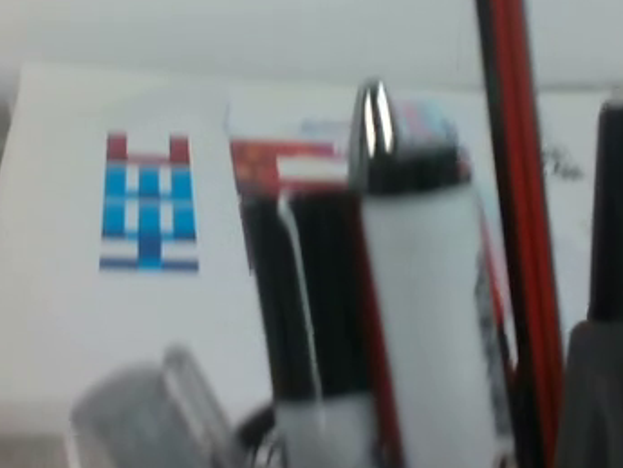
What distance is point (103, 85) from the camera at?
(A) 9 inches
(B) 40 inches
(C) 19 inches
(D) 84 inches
C
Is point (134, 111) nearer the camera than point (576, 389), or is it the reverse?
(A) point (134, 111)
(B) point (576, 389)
B
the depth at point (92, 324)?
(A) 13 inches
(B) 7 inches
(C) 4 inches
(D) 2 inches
A
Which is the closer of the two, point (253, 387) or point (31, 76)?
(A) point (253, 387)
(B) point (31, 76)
A
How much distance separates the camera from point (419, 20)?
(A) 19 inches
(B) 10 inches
A
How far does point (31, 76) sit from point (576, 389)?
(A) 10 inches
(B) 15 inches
B
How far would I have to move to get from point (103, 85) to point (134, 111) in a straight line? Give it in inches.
1 inch
